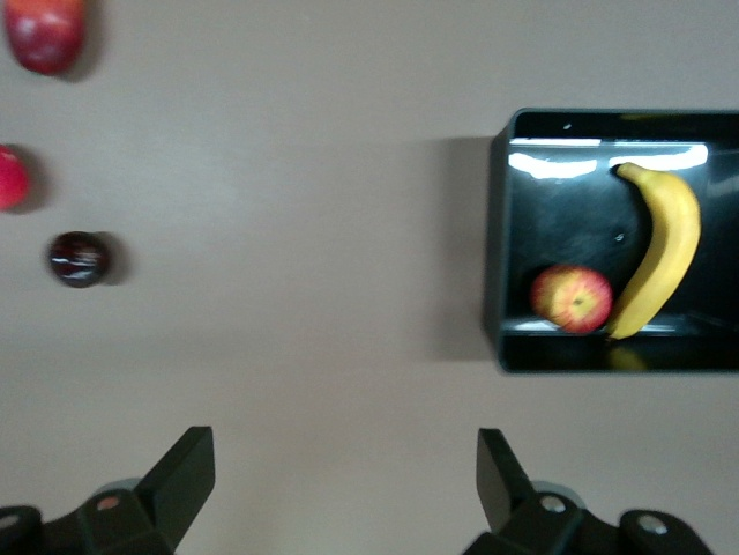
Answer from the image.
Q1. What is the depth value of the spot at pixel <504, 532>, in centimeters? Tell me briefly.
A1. Looks like 9.0 centimeters.

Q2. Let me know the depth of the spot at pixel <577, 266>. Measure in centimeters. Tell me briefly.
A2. Looks like 45.8 centimeters.

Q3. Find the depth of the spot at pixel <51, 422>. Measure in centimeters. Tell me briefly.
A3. About 54.3 centimeters.

